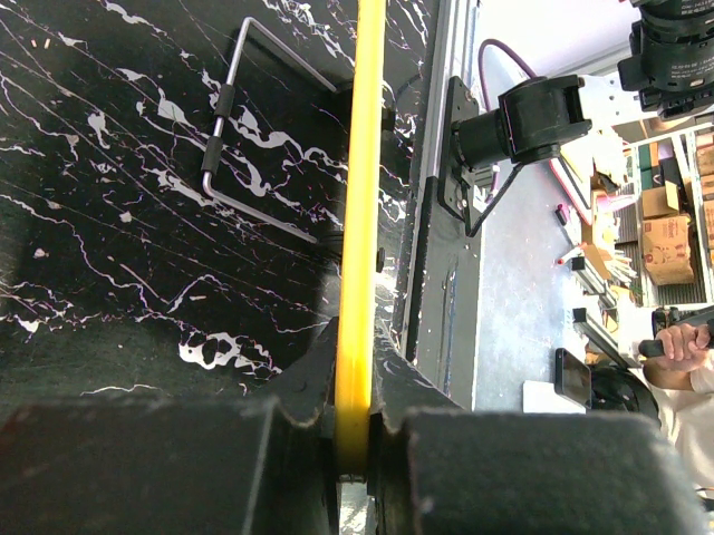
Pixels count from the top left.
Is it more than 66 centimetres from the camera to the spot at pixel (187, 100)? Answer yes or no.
no
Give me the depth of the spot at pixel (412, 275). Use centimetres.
approximately 46.9 centimetres
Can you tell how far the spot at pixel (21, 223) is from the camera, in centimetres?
approximately 21.8 centimetres
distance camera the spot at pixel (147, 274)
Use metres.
approximately 0.261 metres
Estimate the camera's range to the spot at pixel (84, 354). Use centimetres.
approximately 23.0 centimetres
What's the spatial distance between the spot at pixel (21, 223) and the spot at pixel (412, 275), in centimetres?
approximately 34.1 centimetres
